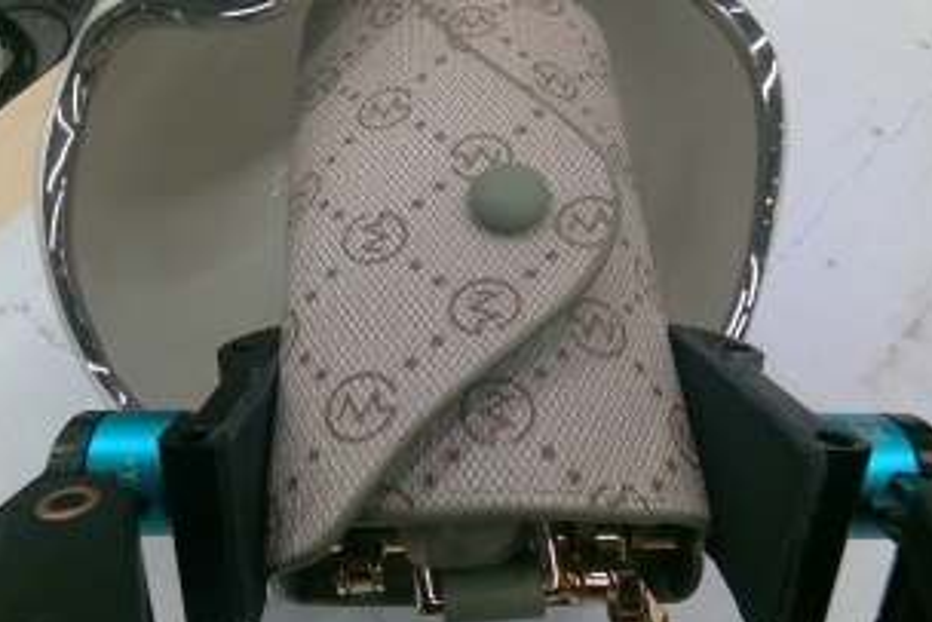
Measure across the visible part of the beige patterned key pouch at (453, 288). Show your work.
Actual size ≈ 5.4 cm
Endpoints: (289, 288), (654, 288)
Size in the image = 654 - 289 = 365 px
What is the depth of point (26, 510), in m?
0.067
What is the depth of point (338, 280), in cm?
9.5
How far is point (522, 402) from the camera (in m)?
0.088
